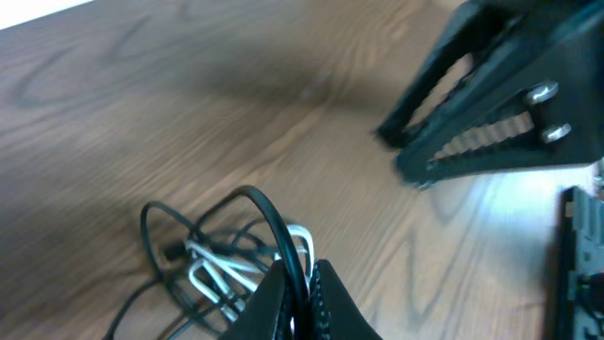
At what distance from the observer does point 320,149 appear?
0.41m

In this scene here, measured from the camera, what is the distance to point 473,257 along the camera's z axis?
15.35 inches

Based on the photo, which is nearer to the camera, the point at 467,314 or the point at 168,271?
the point at 168,271

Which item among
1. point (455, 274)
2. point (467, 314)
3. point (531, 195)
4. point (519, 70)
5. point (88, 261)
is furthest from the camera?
point (531, 195)

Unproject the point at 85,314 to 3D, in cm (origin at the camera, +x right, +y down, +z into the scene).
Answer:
(-17.6, 11.5, 24.4)

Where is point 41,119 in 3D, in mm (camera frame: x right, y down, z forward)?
(-273, -53, 314)

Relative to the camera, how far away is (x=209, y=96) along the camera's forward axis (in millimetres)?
396

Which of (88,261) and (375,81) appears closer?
(88,261)

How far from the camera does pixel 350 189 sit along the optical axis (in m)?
0.39

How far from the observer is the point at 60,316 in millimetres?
238

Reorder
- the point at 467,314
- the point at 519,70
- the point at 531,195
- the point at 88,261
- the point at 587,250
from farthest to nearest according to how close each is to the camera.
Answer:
1. the point at 531,195
2. the point at 587,250
3. the point at 467,314
4. the point at 88,261
5. the point at 519,70

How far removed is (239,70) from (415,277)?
355 mm

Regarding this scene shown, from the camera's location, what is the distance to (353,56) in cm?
53.7

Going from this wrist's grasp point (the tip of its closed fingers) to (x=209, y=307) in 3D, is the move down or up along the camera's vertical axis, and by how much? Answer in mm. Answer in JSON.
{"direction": "down", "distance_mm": 89}

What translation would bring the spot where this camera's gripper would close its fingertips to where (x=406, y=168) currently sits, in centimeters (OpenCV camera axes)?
(4.7, -3.5, 4.2)

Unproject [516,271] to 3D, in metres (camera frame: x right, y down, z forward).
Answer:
(0.279, 0.133, 0.399)

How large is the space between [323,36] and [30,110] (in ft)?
1.40

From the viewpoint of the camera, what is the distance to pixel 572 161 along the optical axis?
0.397 feet

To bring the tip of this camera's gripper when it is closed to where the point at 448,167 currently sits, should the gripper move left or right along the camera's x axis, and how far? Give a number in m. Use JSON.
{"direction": "right", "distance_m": 0.065}

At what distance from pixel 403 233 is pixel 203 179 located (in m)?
0.24

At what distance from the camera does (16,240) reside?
25.5 cm

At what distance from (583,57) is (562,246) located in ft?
1.55

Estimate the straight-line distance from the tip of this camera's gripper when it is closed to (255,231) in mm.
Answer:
234

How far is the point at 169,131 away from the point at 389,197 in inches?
11.08

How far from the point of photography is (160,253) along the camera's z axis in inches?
11.15

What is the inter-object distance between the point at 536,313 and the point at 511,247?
3.22 inches

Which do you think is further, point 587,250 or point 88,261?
point 587,250
